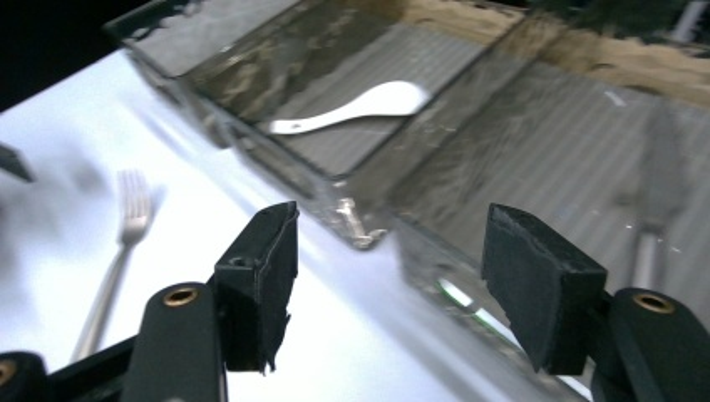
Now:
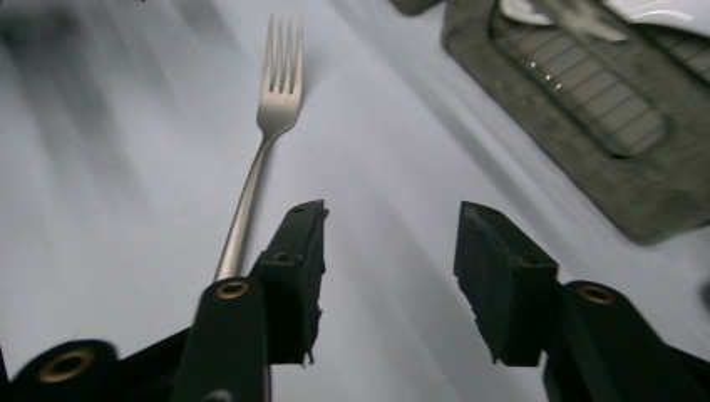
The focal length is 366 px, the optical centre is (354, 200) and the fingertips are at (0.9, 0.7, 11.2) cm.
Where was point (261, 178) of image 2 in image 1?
[118, 277]
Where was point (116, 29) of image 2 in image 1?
[25, 200]
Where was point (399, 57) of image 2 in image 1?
[215, 176]
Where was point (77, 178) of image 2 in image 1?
out of view
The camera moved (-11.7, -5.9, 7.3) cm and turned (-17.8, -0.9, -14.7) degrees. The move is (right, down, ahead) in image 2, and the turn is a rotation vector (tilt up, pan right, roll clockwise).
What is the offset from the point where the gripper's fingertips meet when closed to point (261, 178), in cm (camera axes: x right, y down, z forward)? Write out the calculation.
Match in image 1: (118, 277)
Lens distortion: small
With the camera's turn undone = (118, 277) rotated by (17.8, 0.9, 14.7) degrees = (127, 102)
Disparity in x = 127 - 261 = -134 px
Pixels from centre = 127 - 354 = -227 px
Depth = (focal length · move right - pixels from centre · move ahead) / disparity = (366 · (-11.7) - (-227) · 7.3) / (-134) = (-4282.2 - (-1657.1)) / (-134) = -2625.1 / (-134) = 19.6 cm
Right of the camera = (x - centre x) · depth / focal length = (261 - 354) · 19.6 / 366 = -5.0 cm
Down from the camera = (y - centre y) · depth / focal length = (178 - 200) · 19.6 / 366 = -1.2 cm
Offset = (right, down, depth) - fingertips = (-5.0, -1.2, 19.6) - (0.9, 0.7, 11.2) = (-5.9, -1.9, 8.4) cm
Between the fingers? no
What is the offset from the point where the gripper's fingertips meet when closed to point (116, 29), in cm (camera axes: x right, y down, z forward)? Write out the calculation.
Match in image 1: (25, 200)
Lens distortion: small
With the camera's turn undone = (25, 200) rotated by (17.8, 0.9, 14.7) degrees = (33, -7)
Disparity in x = 33 - 116 = -83 px
Pixels from centre = 33 - 354 = -321 px
Depth = (focal length · move right - pixels from centre · move ahead) / disparity = (366 · (-11.7) - (-321) · 7.3) / (-83) = (-4282.2 - (-2343.3)) / (-83) = -1938.9 / (-83) = 23.4 cm
Right of the camera ≈ -15.4 cm
Down from the camera ≈ -11.1 cm
Offset = (right, down, depth) - fingertips = (-15.4, -11.1, 23.4) - (0.9, 0.7, 11.2) = (-16.3, -11.8, 12.2) cm
Between the fingers? no
